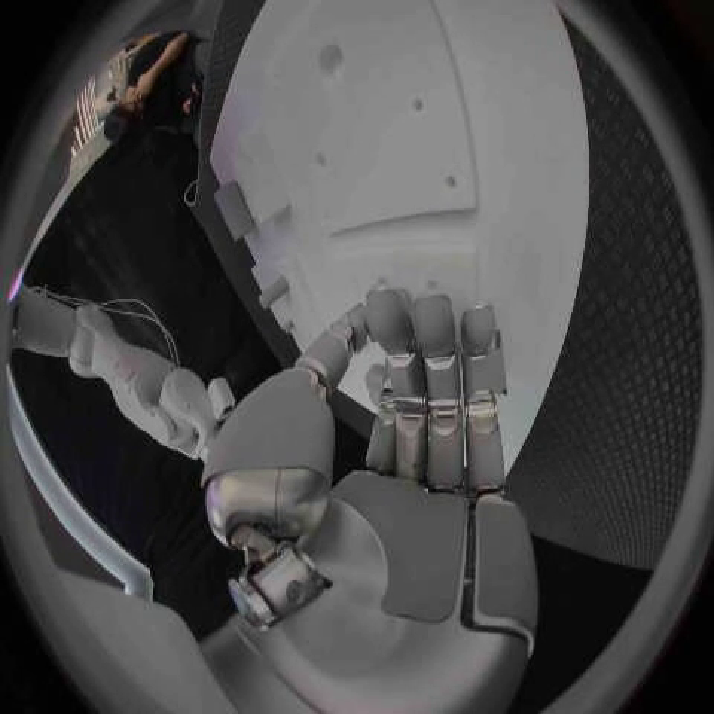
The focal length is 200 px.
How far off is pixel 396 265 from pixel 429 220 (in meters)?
0.03

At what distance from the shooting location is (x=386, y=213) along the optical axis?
0.10 meters

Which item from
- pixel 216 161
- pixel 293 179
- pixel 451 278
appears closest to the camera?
pixel 451 278

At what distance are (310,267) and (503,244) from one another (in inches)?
6.70

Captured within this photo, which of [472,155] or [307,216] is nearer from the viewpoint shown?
[472,155]

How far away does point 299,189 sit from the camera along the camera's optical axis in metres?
0.14

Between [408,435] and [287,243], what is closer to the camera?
[408,435]

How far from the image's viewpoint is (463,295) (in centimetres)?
9.8

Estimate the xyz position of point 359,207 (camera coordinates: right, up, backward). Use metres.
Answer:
(-0.001, 0.073, -0.110)

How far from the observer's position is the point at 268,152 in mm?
128

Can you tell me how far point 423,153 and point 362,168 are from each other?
3.7 centimetres

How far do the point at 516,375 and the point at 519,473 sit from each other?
0.11 m

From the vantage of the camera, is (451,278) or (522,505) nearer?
(451,278)

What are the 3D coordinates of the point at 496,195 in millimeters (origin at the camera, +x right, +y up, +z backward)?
(60, 57, -66)

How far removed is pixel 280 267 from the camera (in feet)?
0.69

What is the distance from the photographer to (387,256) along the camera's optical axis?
117mm

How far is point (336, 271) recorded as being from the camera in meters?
0.16

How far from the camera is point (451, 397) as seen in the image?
0.285 feet

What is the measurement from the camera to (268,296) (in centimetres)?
20.9

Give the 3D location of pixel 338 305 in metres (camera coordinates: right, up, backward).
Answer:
(-0.022, 0.041, -0.195)

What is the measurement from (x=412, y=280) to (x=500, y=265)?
5.1 cm

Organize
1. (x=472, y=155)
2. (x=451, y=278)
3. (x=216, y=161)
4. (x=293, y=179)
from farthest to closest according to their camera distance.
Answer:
(x=216, y=161) → (x=293, y=179) → (x=451, y=278) → (x=472, y=155)

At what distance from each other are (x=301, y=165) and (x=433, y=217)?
0.10m
